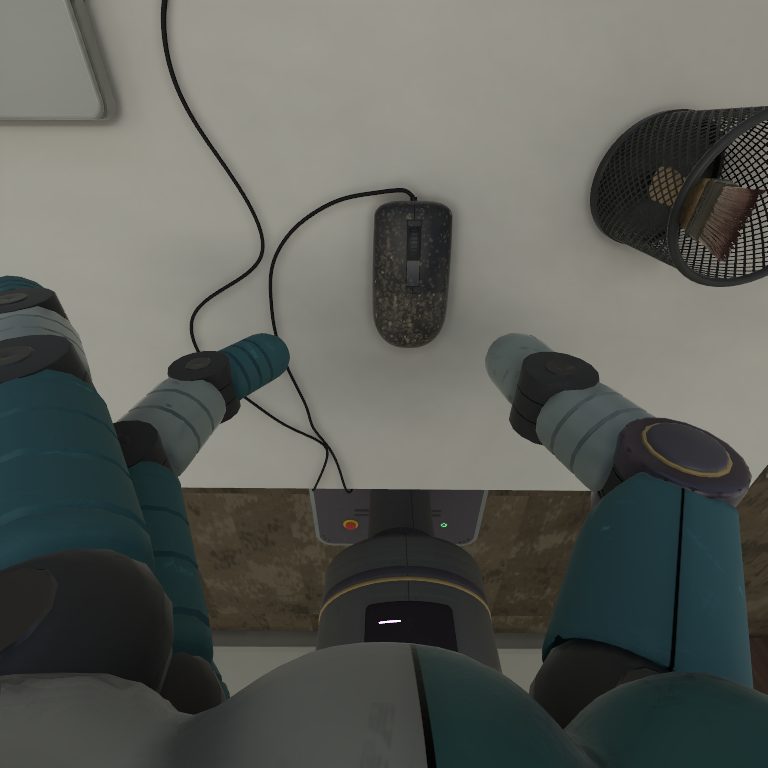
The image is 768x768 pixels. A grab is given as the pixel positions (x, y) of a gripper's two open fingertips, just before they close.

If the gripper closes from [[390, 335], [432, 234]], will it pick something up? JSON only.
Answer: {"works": false, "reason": "finger_hits_object"}

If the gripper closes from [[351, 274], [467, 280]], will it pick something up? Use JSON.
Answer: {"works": true}

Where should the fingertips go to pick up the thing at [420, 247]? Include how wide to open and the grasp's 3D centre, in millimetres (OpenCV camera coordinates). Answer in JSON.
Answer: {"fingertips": [[358, 276], [461, 276]], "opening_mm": 79, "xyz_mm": [20, -83, 291]}

